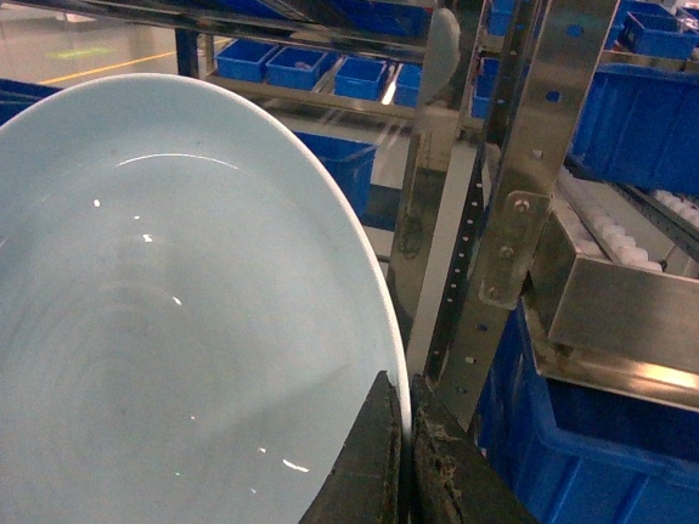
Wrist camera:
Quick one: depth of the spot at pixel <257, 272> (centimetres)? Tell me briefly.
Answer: Somewhere near 12.5 cm.
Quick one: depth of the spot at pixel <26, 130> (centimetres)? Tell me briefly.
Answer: Somewhere near 13.5 cm.
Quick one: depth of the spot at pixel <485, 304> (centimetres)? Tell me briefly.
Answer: Somewhere near 52.7 cm.
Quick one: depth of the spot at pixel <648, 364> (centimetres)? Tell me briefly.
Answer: Somewhere near 37.3 cm.
